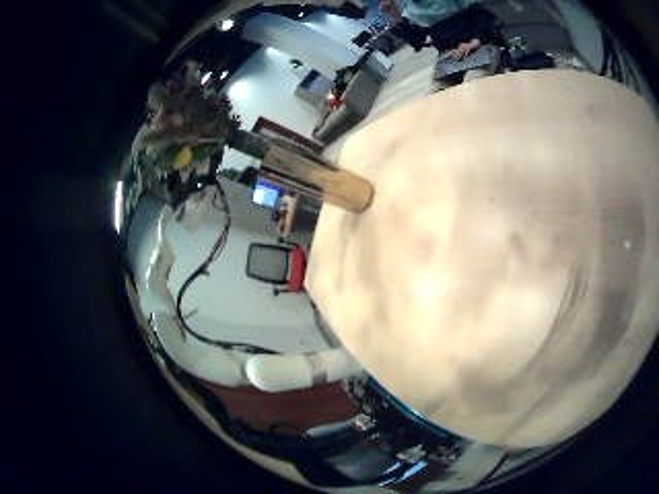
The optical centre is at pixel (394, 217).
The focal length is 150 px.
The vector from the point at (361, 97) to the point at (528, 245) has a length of 3042 mm.
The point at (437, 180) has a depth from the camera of 292 mm.
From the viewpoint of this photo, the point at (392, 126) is 460 mm away.
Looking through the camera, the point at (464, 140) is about 272 mm away.
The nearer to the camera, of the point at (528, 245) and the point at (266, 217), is the point at (528, 245).
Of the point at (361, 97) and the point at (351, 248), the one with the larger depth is the point at (361, 97).
